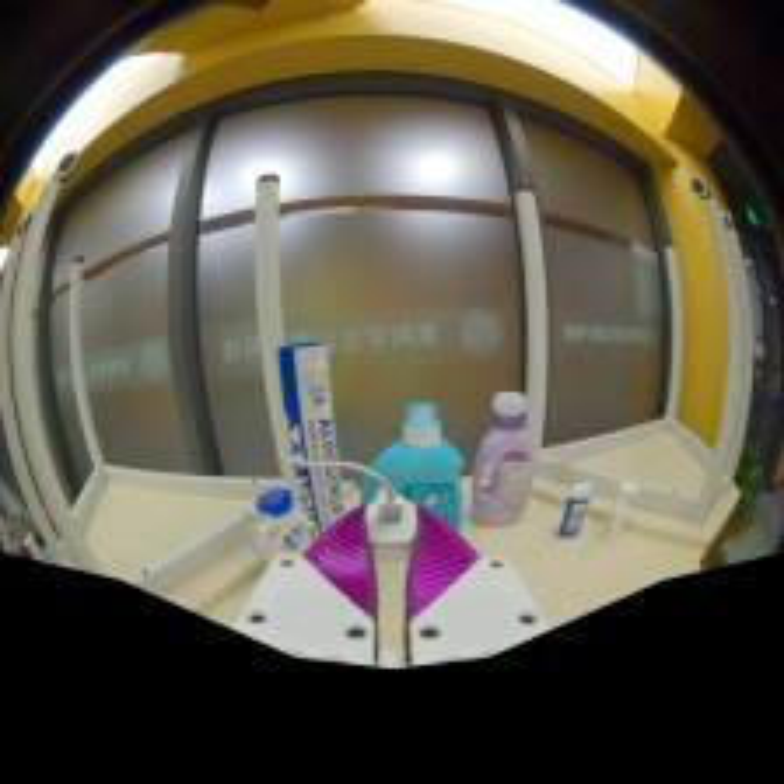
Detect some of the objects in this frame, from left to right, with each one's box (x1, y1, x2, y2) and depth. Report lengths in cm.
- white bottle with blue cap: [248, 486, 312, 564]; 34.2 cm
- blue and white box: [280, 343, 343, 532]; 35.9 cm
- blue detergent bottle: [360, 402, 466, 532]; 46.8 cm
- purple detergent bottle: [472, 392, 536, 525]; 53.5 cm
- small blue bottle: [560, 483, 592, 539]; 46.9 cm
- small white spray bottle: [602, 483, 637, 542]; 42.2 cm

